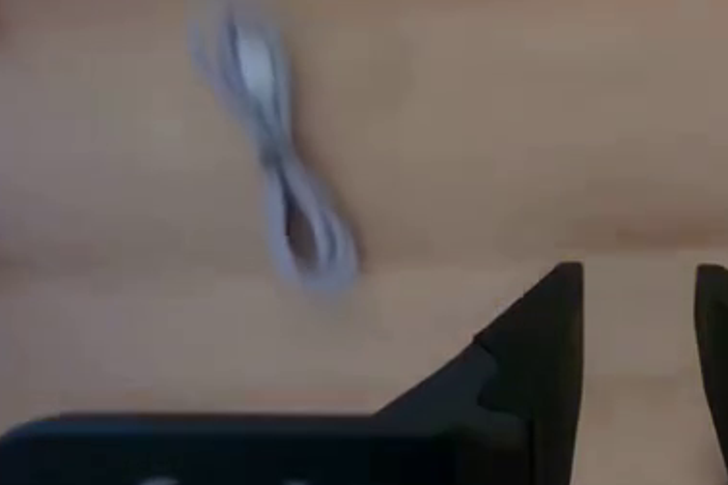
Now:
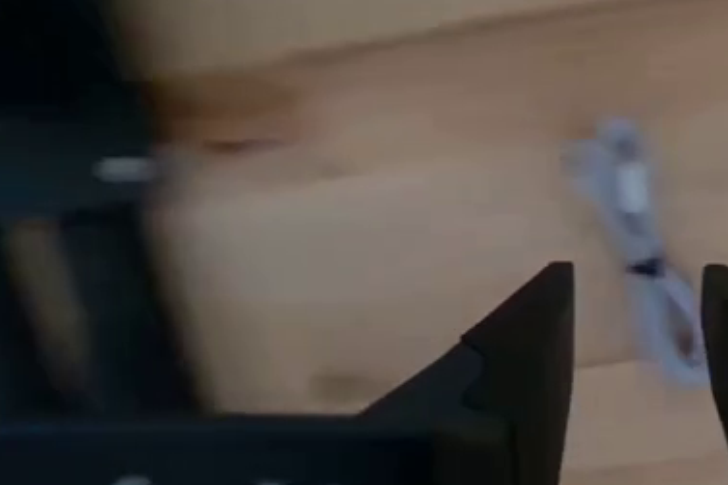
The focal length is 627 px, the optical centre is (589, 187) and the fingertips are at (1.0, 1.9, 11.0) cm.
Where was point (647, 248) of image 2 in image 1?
[268, 138]
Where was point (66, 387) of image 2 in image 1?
out of view
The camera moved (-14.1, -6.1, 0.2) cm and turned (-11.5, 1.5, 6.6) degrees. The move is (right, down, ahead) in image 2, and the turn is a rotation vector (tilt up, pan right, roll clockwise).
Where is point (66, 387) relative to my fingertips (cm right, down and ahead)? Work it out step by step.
Same point in image 1: out of view, so can't triangulate
Estimated depth ≈ 25.0 cm
Right of the camera ≈ -21.1 cm
Down from the camera ≈ 8.1 cm
Offset = (right, down, depth) − fingertips = (-21.1, 8.1, 25.0) − (1.0, 1.9, 11.0) = (-22.1, 6.2, 14.0) cm
Would closing now pinch that exact spot? no
